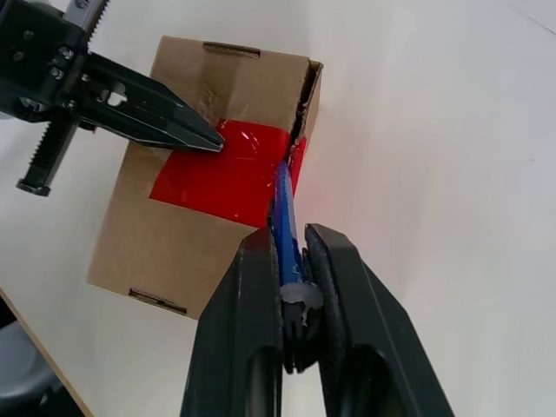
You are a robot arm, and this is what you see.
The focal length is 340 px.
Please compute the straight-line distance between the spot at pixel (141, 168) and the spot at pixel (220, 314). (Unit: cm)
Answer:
about 13.1 centimeters
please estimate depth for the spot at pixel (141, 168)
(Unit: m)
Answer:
about 0.173 meters
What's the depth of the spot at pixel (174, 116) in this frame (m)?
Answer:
about 0.159 meters
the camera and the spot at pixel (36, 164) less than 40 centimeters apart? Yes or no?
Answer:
yes
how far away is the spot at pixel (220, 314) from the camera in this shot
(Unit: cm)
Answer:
about 6.2 centimeters
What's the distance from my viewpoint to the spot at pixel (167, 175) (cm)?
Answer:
about 17.0 centimeters
